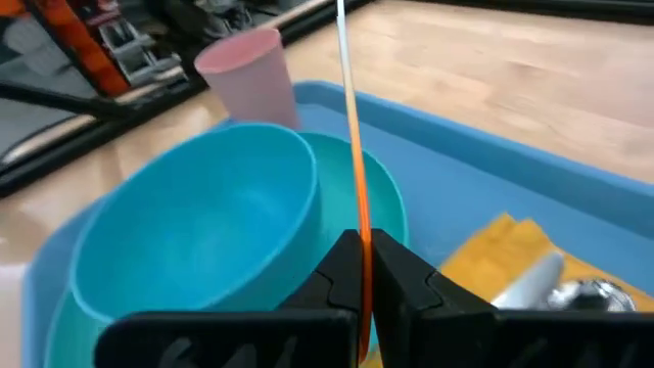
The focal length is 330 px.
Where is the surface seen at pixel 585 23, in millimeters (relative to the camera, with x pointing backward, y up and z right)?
(-359, 179, 282)

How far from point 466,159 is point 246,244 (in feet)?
0.61

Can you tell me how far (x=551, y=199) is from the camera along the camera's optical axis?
0.724ft

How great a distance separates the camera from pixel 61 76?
2088mm

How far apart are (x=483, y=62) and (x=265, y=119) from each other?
0.25 metres

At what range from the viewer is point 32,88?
1.386 ft

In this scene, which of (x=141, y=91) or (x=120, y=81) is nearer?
(x=141, y=91)

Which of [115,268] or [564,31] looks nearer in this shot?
[115,268]

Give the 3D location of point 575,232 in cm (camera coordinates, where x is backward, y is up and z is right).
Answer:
(-19.9, -2.8, 15.1)

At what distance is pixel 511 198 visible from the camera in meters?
0.23

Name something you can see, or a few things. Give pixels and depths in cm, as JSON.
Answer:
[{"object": "yellow napkin", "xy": [495, 250], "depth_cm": 19.8}, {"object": "spoon", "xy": [572, 294], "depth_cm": 15.6}]

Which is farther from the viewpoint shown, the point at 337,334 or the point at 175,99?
the point at 175,99

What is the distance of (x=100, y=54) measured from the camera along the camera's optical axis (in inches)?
79.49

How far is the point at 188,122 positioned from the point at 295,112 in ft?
0.70

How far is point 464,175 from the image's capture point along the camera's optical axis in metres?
0.26

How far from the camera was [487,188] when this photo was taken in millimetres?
243

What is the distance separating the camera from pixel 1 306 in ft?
1.01

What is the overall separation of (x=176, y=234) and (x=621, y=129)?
34.2 centimetres
